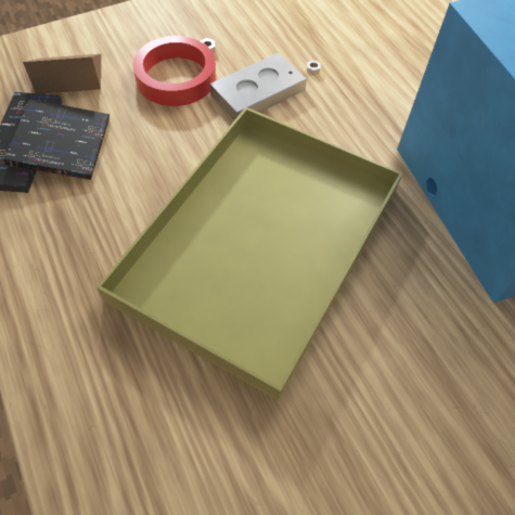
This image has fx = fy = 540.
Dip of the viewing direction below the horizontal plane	58°
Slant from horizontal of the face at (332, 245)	0°
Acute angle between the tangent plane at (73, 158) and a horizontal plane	10°
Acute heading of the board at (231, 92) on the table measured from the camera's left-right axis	35°
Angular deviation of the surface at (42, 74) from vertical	0°
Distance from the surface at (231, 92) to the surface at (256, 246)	8 inches
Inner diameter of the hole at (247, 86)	1 inch
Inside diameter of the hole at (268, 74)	1 inch
